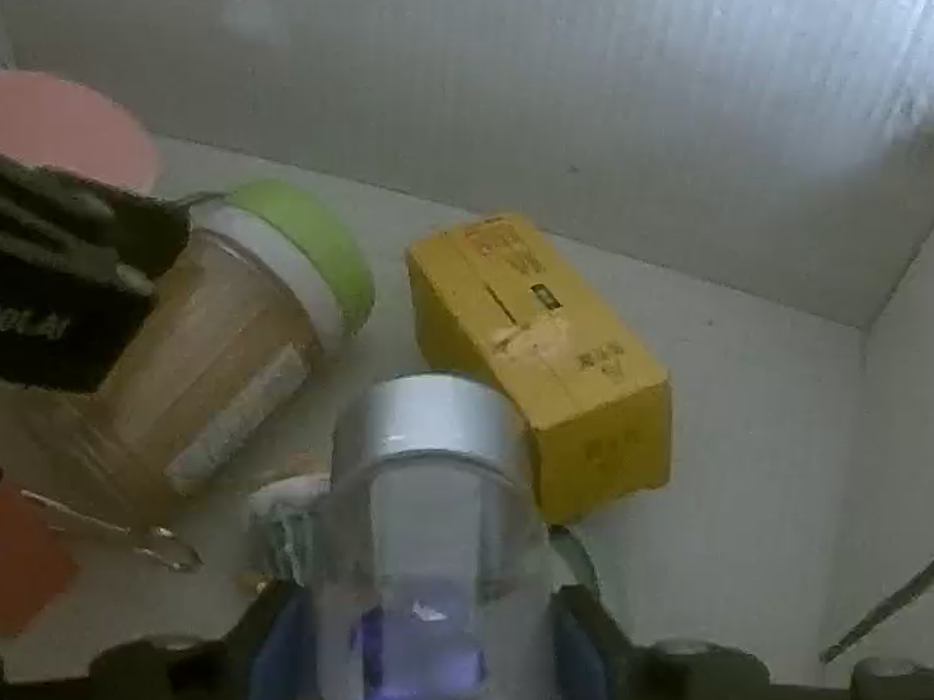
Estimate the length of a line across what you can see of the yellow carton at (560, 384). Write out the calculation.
True span ≈ 7.7 cm
Edges: (442, 230), (641, 490)
Span in pixels = sqrt((641 - 442)^2 + (490 - 230)^2) = 327 px
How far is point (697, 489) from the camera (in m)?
0.226
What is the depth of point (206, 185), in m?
0.274
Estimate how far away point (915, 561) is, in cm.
16.4
